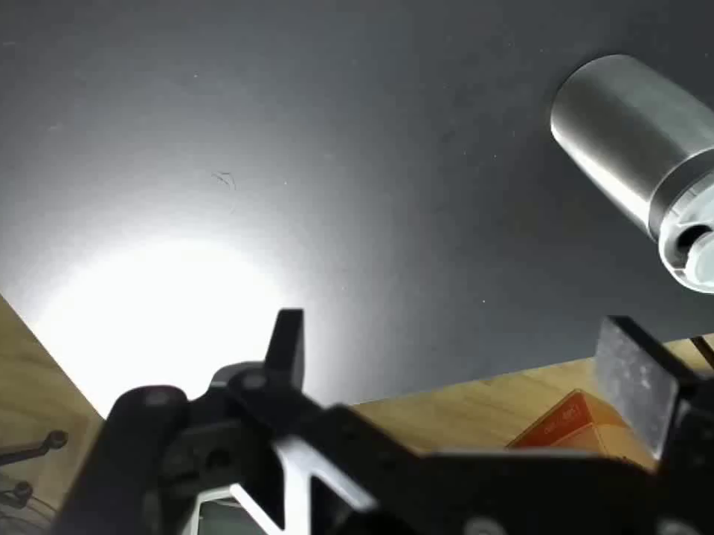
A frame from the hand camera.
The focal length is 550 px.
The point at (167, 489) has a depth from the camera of 98mm.
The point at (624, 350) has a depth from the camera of 146mm.
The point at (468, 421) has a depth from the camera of 1895mm.
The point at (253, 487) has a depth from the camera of 114mm.
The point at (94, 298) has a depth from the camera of 652mm.
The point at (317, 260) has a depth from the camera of 623mm.
